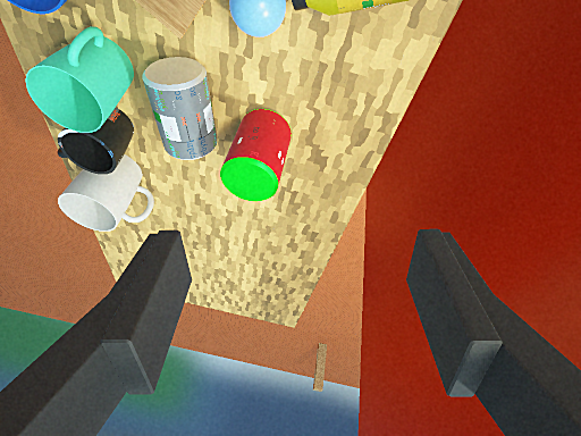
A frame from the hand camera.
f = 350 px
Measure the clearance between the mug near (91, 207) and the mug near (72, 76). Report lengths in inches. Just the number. 4.4
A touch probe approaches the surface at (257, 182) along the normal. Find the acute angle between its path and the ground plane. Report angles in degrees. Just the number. 90
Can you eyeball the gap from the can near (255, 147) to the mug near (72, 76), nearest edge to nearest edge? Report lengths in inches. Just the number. 5.8
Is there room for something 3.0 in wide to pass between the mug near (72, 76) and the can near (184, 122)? no
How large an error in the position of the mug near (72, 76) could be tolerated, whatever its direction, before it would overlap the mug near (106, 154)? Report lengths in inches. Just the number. 0.7
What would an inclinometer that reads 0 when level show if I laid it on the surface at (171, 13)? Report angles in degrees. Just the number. 0
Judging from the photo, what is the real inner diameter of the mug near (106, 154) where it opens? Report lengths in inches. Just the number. 2.8
